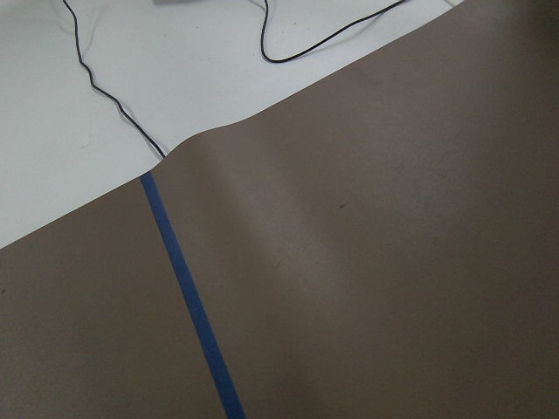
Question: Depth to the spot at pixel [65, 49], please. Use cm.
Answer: The spot at pixel [65, 49] has a depth from the camera of 64.4 cm.

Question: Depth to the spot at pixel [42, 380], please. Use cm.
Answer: The spot at pixel [42, 380] has a depth from the camera of 26.8 cm.

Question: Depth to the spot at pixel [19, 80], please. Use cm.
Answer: The spot at pixel [19, 80] has a depth from the camera of 62.7 cm.

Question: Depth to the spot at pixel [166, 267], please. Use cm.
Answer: The spot at pixel [166, 267] has a depth from the camera of 28.9 cm.

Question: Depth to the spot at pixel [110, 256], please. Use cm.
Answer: The spot at pixel [110, 256] has a depth from the camera of 30.4 cm.

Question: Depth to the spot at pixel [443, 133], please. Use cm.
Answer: The spot at pixel [443, 133] has a depth from the camera of 29.5 cm.

